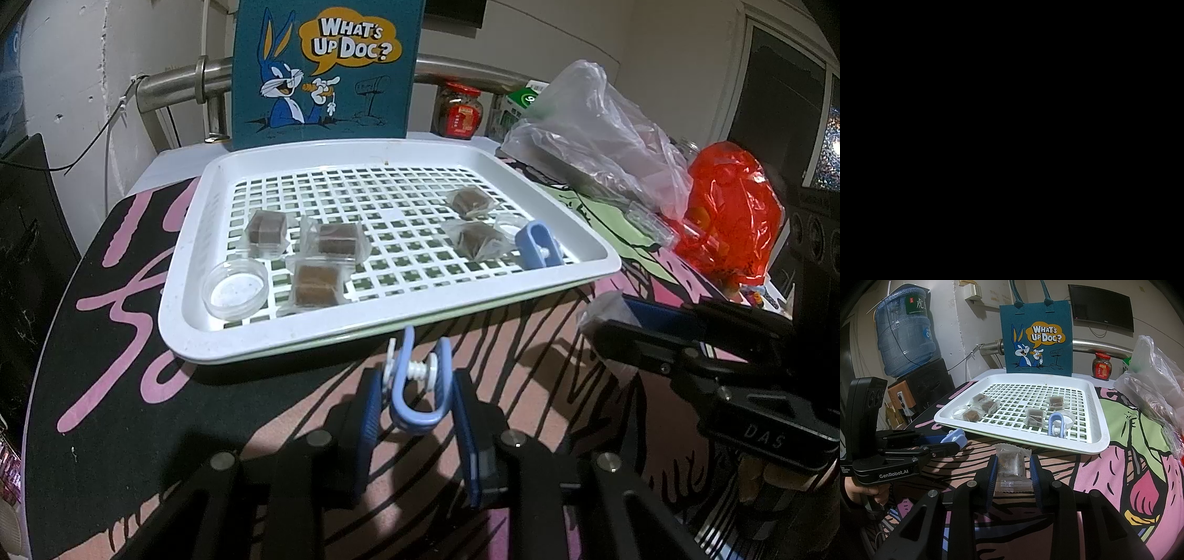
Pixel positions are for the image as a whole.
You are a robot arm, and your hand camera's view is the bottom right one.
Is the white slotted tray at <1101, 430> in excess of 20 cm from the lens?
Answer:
nope
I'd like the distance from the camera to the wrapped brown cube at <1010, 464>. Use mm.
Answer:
117
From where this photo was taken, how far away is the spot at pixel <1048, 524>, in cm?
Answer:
10.6
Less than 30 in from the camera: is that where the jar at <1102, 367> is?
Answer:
yep
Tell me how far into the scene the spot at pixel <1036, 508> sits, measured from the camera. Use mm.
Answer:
124
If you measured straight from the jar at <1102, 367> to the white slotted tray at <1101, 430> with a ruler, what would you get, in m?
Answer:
0.374
